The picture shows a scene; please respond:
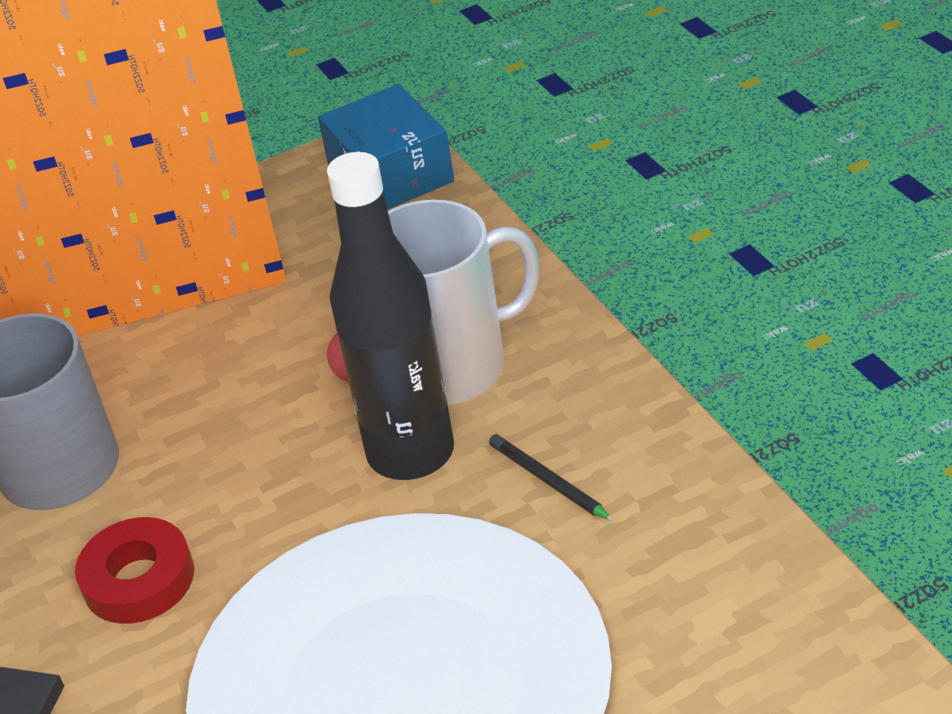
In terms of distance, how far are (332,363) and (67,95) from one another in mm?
253

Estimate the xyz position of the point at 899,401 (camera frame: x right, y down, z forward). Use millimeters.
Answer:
(534, 56, 2087)

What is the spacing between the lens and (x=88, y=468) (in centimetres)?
109.8

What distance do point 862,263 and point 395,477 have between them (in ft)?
4.450

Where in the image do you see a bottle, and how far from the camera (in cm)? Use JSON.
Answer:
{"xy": [385, 331], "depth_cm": 99.9}

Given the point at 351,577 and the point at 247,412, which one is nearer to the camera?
the point at 351,577

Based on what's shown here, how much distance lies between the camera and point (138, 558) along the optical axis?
1059 mm

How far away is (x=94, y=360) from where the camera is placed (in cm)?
121.2

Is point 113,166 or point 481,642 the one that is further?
point 113,166

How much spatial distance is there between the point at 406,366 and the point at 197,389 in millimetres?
219

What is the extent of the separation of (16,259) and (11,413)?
0.174 meters

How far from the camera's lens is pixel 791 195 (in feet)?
7.942

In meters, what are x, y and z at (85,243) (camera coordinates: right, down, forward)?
(-0.280, -0.081, 1.184)

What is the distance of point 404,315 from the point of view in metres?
0.997

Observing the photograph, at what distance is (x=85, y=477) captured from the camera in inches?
43.26

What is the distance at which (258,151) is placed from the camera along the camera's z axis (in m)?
2.666

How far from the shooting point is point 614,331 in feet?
3.838

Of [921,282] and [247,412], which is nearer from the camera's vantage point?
[247,412]

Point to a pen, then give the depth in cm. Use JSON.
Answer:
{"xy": [548, 477], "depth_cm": 106.1}
